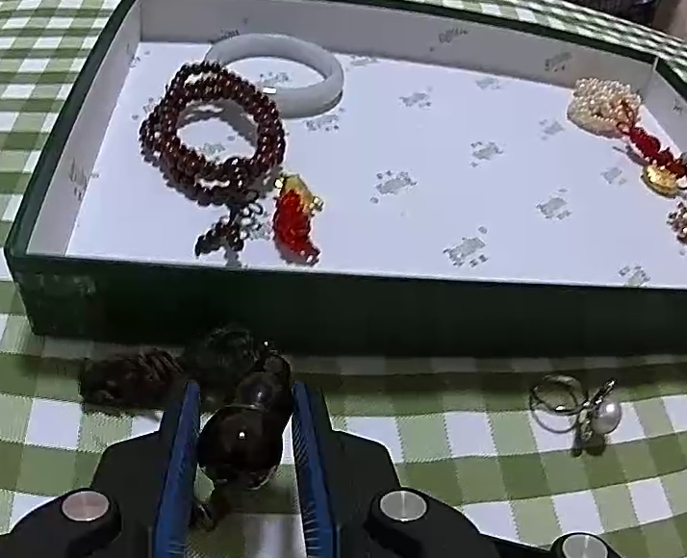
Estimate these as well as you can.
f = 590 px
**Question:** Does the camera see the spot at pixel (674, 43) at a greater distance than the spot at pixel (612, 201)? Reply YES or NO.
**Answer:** YES.

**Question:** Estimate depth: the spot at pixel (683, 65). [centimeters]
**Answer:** 42.8

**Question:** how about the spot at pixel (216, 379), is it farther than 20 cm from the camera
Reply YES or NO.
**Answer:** NO.

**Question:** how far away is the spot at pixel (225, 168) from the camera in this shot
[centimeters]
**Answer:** 20.5

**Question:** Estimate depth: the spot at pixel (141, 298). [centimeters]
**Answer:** 14.6

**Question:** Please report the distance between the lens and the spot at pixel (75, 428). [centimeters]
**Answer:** 14.0

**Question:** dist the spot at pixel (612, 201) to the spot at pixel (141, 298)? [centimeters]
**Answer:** 21.7

